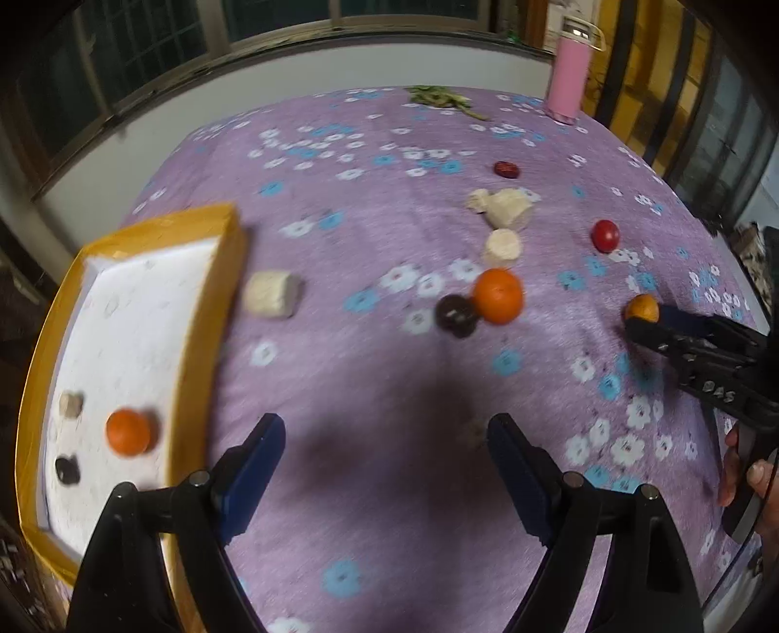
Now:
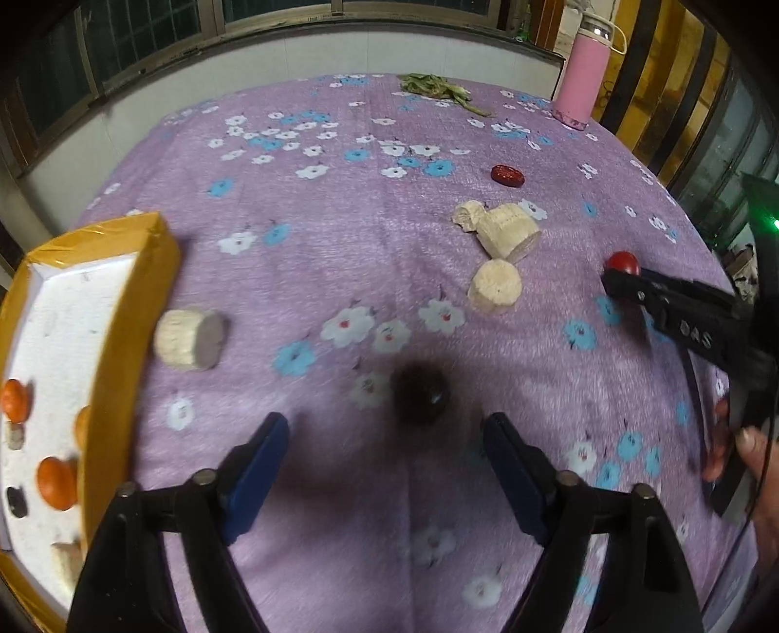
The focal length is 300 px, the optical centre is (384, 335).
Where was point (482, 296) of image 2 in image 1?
[493, 255]
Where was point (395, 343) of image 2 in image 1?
[434, 288]
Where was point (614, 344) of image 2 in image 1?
[602, 289]
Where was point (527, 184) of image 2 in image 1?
[523, 175]
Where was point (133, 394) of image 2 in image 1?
[219, 342]
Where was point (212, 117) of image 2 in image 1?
[246, 131]
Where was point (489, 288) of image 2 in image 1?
[497, 248]
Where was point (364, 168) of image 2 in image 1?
[393, 169]
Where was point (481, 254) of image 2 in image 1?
[490, 228]
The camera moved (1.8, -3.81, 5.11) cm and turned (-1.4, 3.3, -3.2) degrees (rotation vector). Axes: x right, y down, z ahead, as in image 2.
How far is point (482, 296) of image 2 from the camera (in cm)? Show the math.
In image 1: (493, 255)
Lens distortion: too large to triangulate
Depth by eye: about 15.0 cm
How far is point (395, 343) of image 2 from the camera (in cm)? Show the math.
In image 1: (434, 288)
Lens distortion: small
Without the rotation = (434, 288) rotated by (1.4, -3.3, 3.2) degrees = (419, 283)
Disparity in y = 283 - 343 = -60 px
Pixels from centre = 283 - 335 = -52 px
Depth = (focal length * move down - pixels from centre * move ahead) / disparity = (300 * (-3.81) - (-52) * 5.11) / (-60) = (-1143 - (-265.72)) / (-60) = -877.28 / (-60) = 14.6 cm
